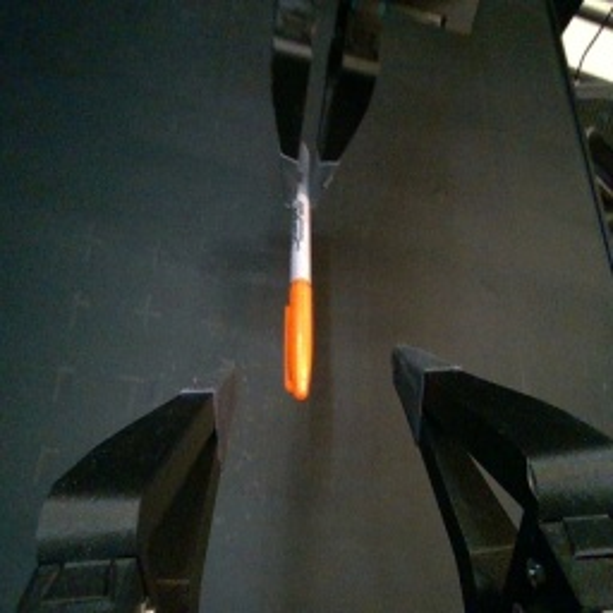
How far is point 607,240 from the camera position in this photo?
13.76 inches

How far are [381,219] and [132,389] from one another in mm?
220

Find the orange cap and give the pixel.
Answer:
[300, 343]

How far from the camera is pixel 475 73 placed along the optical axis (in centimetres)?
38.8

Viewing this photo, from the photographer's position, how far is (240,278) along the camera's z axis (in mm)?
290

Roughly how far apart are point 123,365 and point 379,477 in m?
0.190

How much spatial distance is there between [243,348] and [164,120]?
0.550ft

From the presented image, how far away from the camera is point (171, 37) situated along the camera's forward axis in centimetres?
34.7

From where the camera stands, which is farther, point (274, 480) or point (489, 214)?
point (489, 214)

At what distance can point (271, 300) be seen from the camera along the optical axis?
0.289m

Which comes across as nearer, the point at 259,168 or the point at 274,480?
the point at 274,480

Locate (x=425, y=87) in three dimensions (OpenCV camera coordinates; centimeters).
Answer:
(11.9, -16.8, 37.3)

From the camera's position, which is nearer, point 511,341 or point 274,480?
point 274,480

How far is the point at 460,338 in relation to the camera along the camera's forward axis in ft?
0.992

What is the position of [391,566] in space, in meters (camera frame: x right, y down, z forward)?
(0.057, 0.129, 0.250)

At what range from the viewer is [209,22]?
14.10 inches

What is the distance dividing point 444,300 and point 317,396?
0.124m

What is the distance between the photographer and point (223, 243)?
29.6cm
